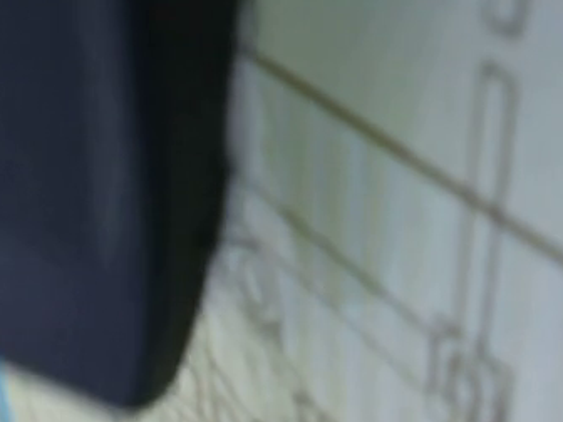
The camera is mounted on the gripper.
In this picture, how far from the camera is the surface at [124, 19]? About 7.2 centimeters
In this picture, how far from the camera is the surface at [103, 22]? About 7.3 centimeters
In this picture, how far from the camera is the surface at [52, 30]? About 7.6 centimeters
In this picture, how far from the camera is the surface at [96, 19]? About 7.3 centimeters
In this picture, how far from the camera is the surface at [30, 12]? About 7.6 centimeters
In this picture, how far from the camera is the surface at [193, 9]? About 7.3 centimeters
